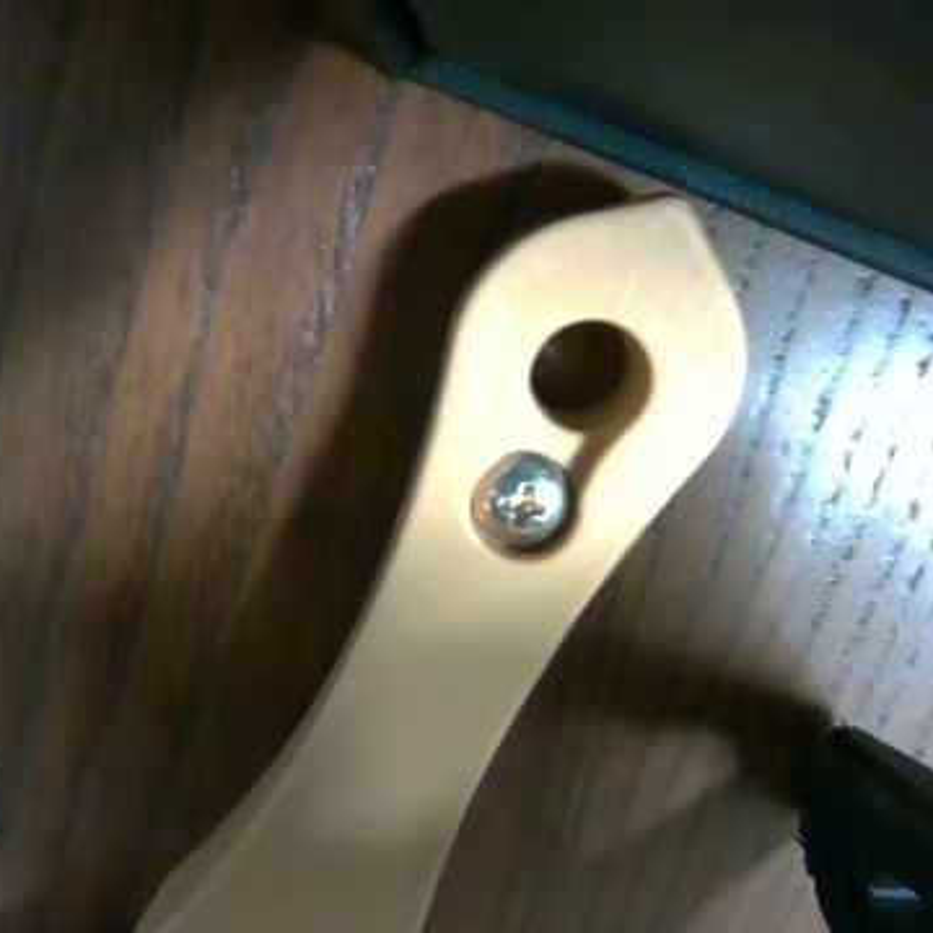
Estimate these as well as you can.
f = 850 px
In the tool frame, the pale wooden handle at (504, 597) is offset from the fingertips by 1.1 cm right, 2.6 cm up and 0.5 cm back.
